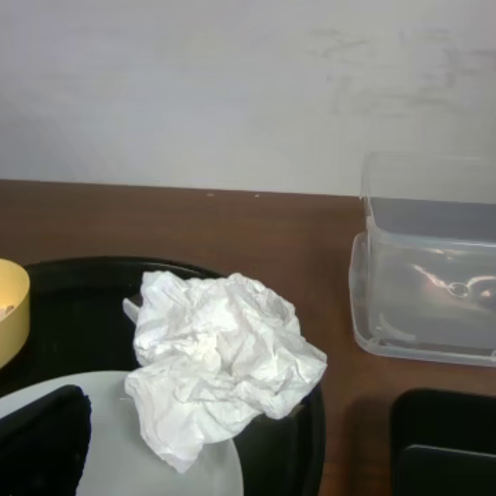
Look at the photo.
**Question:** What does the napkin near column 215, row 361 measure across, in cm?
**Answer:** roughly 11.7 cm

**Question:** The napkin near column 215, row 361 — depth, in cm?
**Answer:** It's 27.8 cm away.

